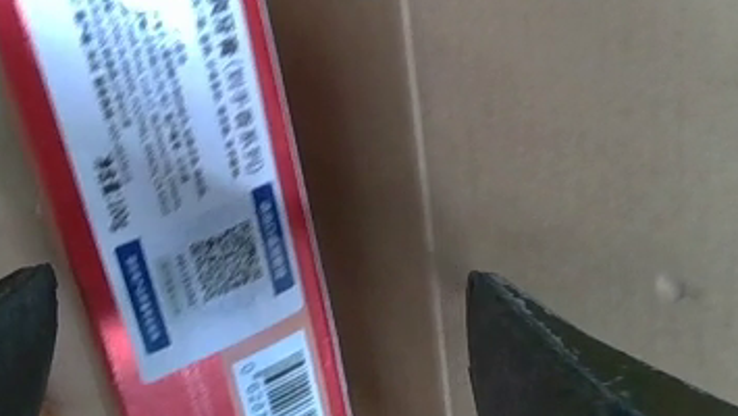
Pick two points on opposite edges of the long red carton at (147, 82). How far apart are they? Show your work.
Actual size ≈ 4.5 cm
Opposite edges: (26, 122), (271, 43)
Size in the image = sqrt((271 - 26)^2 + (122 - 43)^2) = 257 px
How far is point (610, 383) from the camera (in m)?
0.092
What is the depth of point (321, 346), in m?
0.168
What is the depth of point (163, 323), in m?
0.149
